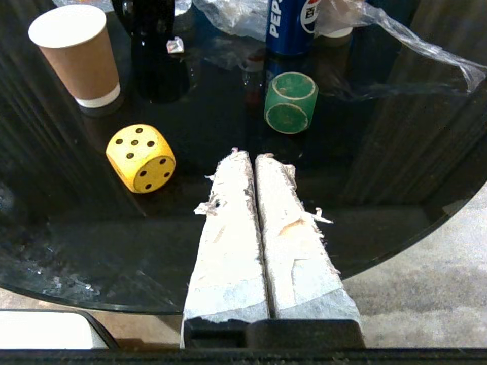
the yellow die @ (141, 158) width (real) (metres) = 0.055
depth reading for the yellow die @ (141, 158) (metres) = 0.293
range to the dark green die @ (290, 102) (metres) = 0.331
